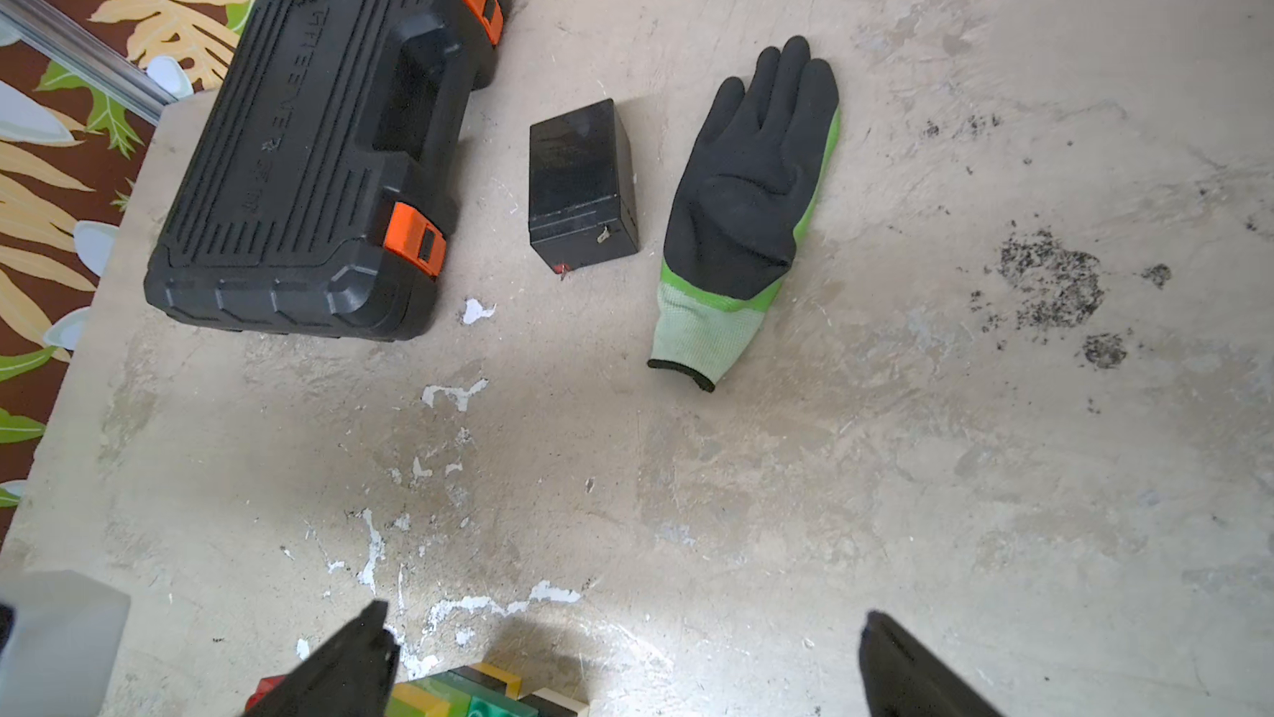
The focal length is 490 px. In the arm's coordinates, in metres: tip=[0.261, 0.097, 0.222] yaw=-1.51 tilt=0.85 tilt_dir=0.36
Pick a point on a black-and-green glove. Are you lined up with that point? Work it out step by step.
Black-and-green glove: at (750, 182)
Going straight down, the gripper lands at: (734, 580)
Error right in the image ≈ 0.031 m
Error up in the image ≈ 0.238 m
Image right, in the arm's axes = (cos(yaw), sin(yaw)) = (cos(-1.51), sin(-1.51)) = (0.061, -0.998)
Image up, in the arm's axes = (-sin(yaw), cos(yaw)) = (0.998, 0.061)
Move = error right × image right + error up × image up = 0.031 × (0.061, -0.998) + 0.238 × (0.998, 0.061) = (0.239, -0.016) m
New position = tip + move = (0.261, 0.097) + (0.239, -0.016) = (0.500, 0.081) m
Distance to move = √(0.239² + (-0.016)²) = 0.240 m
Lined up (within 0.02 m)? 0.240 ≥ 0.02, so no
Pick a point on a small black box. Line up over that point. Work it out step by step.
Small black box: at (581, 188)
Going straight down, the gripper lands at: (734, 580)
Error right in the image ≈ -0.081 m
Error up in the image ≈ 0.239 m
Image right, in the arm's axes = (cos(yaw), sin(yaw)) = (cos(-1.51), sin(-1.51)) = (0.061, -0.998)
Image up, in the arm's axes = (-sin(yaw), cos(yaw)) = (0.998, 0.061)
Move = error right × image right + error up × image up = -0.081 × (0.061, -0.998) + 0.239 × (0.998, 0.061) = (0.234, 0.095) m
New position = tip + move = (0.261, 0.097) + (0.234, 0.095) = (0.495, 0.192) m
Distance to move = √(0.234² + 0.095²) = 0.253 m
Lined up to begin with (within 0.02 m)? 0.253 ≥ 0.02, so no
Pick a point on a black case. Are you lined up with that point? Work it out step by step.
Black case: at (332, 147)
Going straight down, the gripper lands at: (734, 580)
Error right in the image ≈ -0.288 m
Error up in the image ≈ 0.303 m
Image right, in the arm's axes = (cos(yaw), sin(yaw)) = (cos(-1.51), sin(-1.51)) = (0.061, -0.998)
Image up, in the arm's axes = (-sin(yaw), cos(yaw)) = (0.998, 0.061)
Move = error right × image right + error up × image up = -0.288 × (0.061, -0.998) + 0.303 × (0.998, 0.061) = (0.285, 0.306) m
New position = tip + move = (0.261, 0.097) + (0.285, 0.306) = (0.546, 0.403) m
Distance to move = √(0.285² + 0.306²) = 0.418 m
Lined up (within 0.02 m)? 0.418 ≥ 0.02, so no
